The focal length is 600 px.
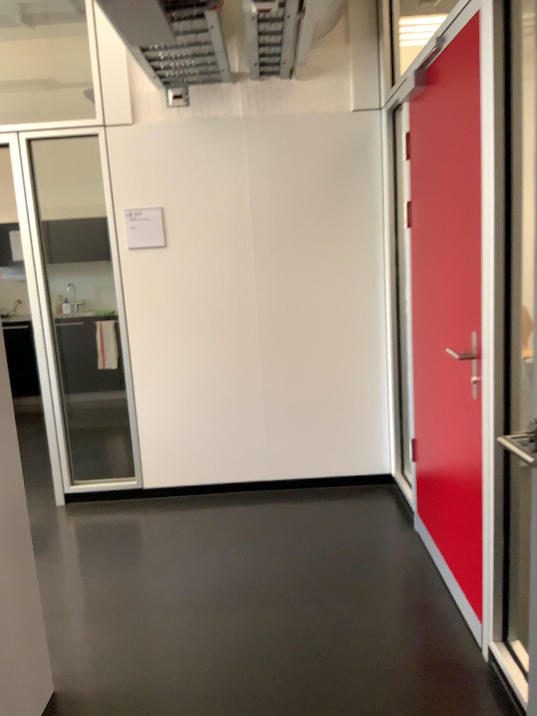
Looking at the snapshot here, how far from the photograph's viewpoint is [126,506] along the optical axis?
3.53m

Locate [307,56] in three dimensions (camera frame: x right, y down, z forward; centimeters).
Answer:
(20, -160, 320)

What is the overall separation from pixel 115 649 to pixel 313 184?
8.04 feet

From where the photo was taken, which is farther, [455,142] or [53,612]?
[53,612]

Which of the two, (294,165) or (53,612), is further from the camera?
(294,165)

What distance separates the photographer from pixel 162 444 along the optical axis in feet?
11.8

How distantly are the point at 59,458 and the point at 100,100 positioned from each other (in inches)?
80.2

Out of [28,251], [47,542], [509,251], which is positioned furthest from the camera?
[28,251]

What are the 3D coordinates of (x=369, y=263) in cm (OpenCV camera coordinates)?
(57, -53, 341)

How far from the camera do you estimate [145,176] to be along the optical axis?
3.30 metres

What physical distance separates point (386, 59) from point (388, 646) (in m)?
2.79

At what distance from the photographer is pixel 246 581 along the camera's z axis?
263cm

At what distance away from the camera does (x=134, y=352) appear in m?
3.45

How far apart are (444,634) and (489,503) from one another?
0.60m

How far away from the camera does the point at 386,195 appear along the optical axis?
331cm

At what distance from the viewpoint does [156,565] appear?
2.82 meters

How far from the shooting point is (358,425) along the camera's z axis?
140 inches

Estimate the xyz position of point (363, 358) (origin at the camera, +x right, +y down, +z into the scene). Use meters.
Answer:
(0.55, 0.01, 3.51)

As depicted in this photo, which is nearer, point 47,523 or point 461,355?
point 461,355

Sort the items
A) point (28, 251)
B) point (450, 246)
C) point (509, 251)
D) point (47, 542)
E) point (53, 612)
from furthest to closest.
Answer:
point (28, 251) → point (47, 542) → point (53, 612) → point (450, 246) → point (509, 251)

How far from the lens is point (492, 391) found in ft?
6.15

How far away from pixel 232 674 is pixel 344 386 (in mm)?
1818

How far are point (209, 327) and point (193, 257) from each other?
407 mm
